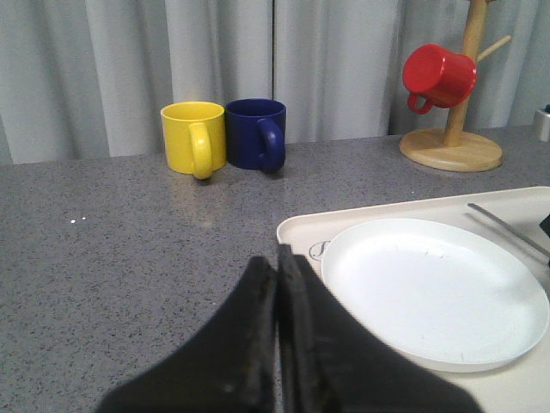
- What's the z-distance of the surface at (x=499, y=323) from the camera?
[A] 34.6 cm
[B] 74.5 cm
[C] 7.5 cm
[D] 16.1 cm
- A
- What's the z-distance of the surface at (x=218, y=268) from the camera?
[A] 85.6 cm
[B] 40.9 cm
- B
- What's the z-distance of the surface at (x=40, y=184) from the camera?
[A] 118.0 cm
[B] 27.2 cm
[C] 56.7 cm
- C
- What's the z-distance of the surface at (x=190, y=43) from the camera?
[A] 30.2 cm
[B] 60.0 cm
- B
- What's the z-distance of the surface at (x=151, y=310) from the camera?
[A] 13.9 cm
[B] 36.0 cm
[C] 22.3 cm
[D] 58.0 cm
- B
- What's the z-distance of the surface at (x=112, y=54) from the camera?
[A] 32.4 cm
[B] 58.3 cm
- B
